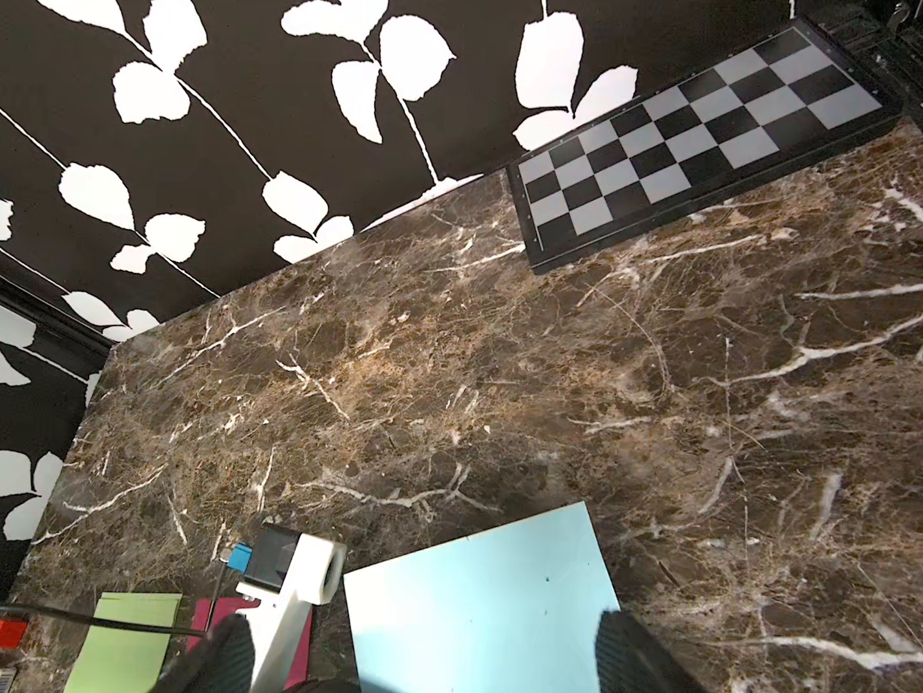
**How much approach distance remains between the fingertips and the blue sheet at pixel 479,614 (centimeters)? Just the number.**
9.5

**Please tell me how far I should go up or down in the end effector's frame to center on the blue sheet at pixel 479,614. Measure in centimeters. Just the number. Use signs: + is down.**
12.1

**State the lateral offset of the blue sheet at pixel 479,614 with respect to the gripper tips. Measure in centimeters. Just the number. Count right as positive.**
3.1

